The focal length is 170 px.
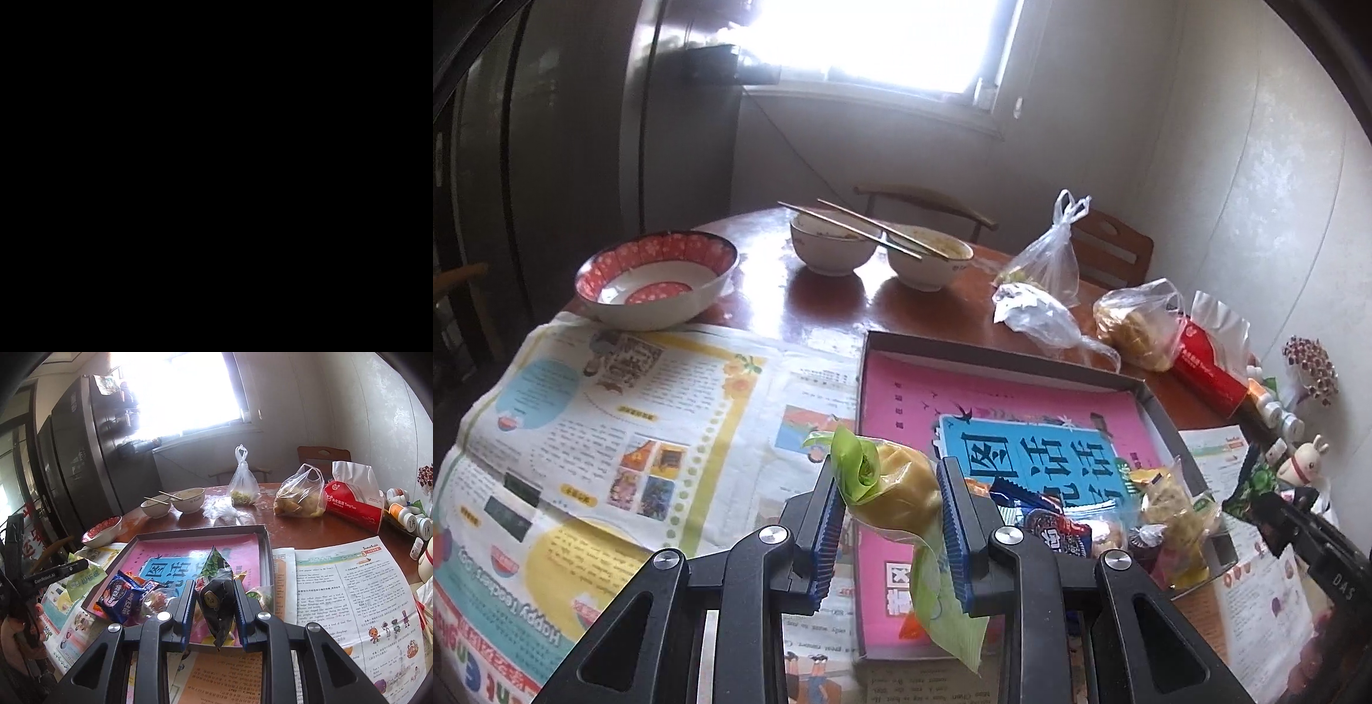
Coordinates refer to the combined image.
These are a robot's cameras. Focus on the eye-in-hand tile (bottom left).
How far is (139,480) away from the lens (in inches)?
42.43

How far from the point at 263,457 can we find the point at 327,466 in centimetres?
49.4

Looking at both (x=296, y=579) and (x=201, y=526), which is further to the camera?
(x=201, y=526)

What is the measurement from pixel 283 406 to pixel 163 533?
1.244m

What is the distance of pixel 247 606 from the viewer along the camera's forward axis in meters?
0.084

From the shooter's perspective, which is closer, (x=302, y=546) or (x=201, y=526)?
(x=302, y=546)

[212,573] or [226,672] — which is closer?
[212,573]

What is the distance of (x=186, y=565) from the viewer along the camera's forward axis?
29.5 cm

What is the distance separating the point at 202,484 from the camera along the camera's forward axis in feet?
4.395

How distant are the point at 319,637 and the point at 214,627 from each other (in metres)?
0.072

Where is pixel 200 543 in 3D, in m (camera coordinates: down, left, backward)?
(0.003, 0.028, -0.341)

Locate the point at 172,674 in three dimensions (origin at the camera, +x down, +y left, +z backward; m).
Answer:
(0.159, 0.050, -0.147)

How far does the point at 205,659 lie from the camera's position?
0.530 feet

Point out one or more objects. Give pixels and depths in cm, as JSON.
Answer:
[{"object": "blue cookie pack", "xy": [122, 598], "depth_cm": 19.3}, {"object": "red tissue pack", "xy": [354, 506], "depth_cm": 28.4}]

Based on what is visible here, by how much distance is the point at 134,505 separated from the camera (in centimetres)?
104.5

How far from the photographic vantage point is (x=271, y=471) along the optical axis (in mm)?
1055

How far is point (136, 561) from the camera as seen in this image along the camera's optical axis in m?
0.334

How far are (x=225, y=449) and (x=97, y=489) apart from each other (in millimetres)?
953
